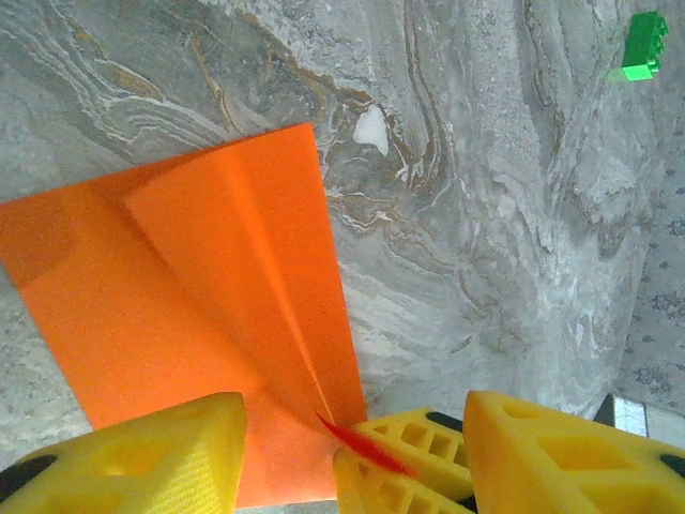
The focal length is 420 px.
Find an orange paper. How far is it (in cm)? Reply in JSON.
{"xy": [177, 281], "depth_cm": 12.7}
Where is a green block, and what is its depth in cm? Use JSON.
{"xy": [640, 63], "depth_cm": 37.4}
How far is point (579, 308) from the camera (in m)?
0.41
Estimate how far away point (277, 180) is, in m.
0.15
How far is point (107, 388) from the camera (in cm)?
11.9
